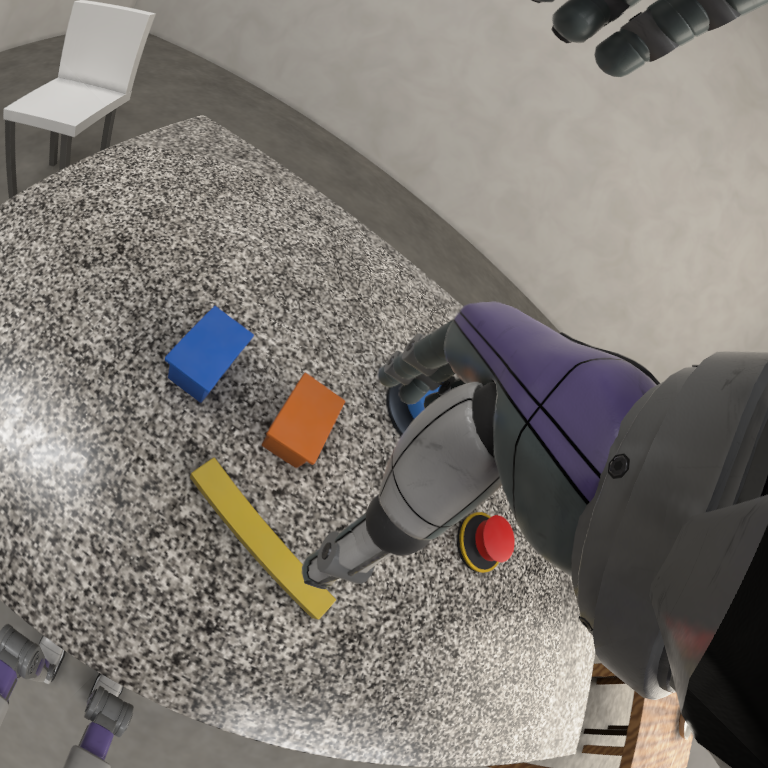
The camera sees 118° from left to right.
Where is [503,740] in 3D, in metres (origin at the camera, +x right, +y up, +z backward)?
(0.221, -0.660, -0.438)

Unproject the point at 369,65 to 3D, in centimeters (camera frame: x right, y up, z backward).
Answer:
(-11.8, 259.3, -225.3)

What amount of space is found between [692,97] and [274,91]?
3565mm

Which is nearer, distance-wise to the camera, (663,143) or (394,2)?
(394,2)

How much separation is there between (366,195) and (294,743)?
114.50 inches

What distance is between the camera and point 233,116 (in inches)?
83.49

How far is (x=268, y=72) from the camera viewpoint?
2.429 m

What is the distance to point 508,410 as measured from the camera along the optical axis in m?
0.076

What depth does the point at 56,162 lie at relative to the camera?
1.135 meters

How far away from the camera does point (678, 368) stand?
325.6 centimetres

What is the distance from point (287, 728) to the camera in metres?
0.312

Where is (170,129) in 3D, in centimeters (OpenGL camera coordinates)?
(-51.3, 61.2, -64.4)

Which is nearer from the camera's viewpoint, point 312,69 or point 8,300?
point 8,300

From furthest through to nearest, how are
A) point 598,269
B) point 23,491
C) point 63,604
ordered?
point 598,269 → point 23,491 → point 63,604

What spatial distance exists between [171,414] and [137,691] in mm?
353

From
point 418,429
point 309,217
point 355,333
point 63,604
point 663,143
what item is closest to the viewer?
point 418,429

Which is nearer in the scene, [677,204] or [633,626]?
[633,626]

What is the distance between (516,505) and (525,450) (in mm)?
14

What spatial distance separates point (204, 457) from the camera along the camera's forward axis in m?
0.432

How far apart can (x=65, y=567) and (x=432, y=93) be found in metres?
3.329

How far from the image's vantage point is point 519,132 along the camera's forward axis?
2.347 meters

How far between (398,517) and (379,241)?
874mm

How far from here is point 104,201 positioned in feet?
1.570
